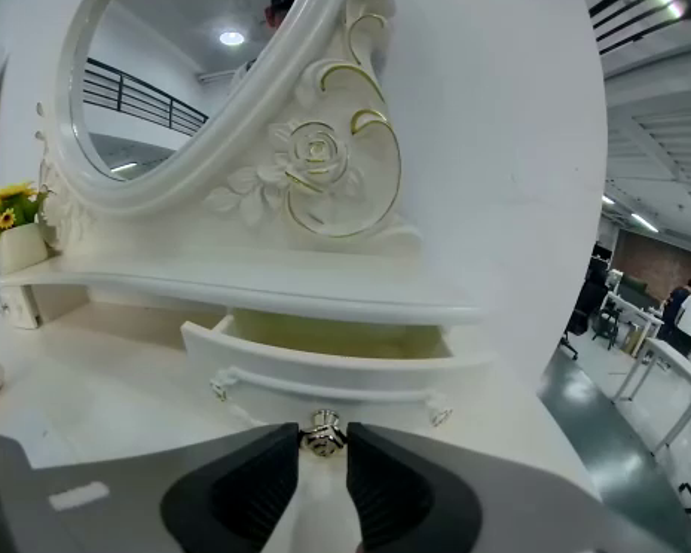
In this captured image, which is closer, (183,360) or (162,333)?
(183,360)

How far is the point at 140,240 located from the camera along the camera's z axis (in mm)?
235

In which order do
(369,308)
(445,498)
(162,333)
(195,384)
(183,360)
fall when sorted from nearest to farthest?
(445,498)
(369,308)
(195,384)
(183,360)
(162,333)

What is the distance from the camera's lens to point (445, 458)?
6.3 cm

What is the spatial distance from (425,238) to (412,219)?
0.028 metres

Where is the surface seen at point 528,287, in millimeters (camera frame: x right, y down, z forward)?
(258, 7, 274)

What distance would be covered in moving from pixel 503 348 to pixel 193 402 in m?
0.402

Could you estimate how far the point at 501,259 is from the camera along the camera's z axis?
264 mm

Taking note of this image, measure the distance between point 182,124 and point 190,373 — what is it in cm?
33.0

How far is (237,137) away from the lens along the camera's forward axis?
0.198 metres

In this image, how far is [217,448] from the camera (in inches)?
2.46

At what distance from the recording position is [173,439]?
10.0 centimetres

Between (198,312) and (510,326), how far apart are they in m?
0.437

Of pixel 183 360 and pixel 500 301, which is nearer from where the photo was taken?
pixel 183 360

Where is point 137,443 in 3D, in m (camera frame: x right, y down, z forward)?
(-0.142, 0.109, 0.087)

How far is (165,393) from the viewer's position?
5.25 inches

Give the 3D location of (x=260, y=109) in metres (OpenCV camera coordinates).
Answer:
(-0.078, -0.167, 0.190)

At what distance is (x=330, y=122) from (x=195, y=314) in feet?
0.884

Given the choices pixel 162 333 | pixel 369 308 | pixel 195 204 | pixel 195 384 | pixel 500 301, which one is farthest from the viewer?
pixel 500 301

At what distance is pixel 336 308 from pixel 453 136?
0.796ft

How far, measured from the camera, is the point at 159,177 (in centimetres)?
20.4

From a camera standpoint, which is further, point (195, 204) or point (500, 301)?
point (500, 301)

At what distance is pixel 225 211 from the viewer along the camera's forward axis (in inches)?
9.12
